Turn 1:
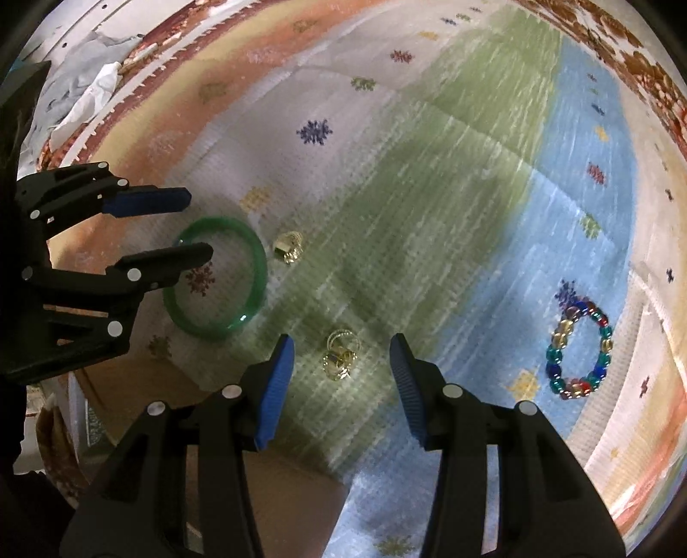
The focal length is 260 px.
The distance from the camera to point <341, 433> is 11.8 centimetres.
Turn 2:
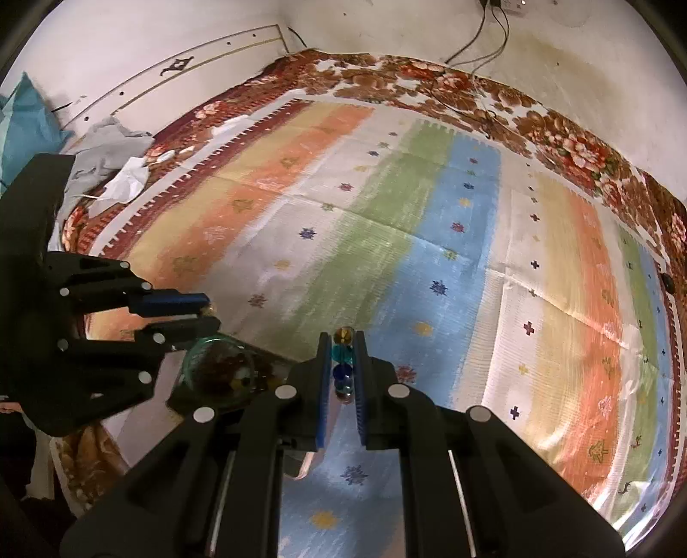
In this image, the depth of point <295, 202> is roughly 40.0 centimetres.
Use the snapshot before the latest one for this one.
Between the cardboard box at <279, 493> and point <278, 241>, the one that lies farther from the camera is point <278, 241>.
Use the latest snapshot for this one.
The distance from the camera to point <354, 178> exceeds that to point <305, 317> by 13.3 centimetres.
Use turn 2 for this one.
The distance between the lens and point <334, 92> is 67.9 centimetres.
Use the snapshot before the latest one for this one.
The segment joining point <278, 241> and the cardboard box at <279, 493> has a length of 12.8 centimetres.
